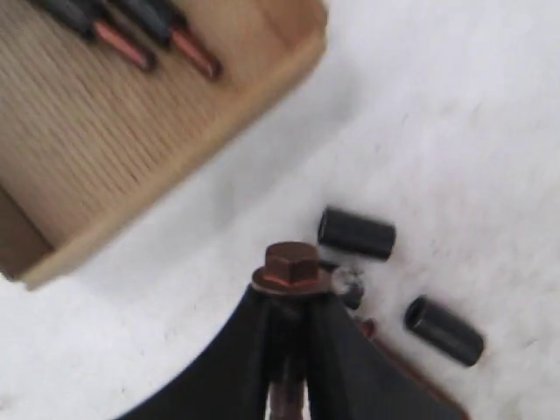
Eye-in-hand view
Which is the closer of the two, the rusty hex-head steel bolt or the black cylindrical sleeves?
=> rusty hex-head steel bolt
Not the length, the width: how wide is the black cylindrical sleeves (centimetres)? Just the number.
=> 2.2
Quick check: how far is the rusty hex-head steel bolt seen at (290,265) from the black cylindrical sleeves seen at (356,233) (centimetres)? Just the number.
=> 12.6
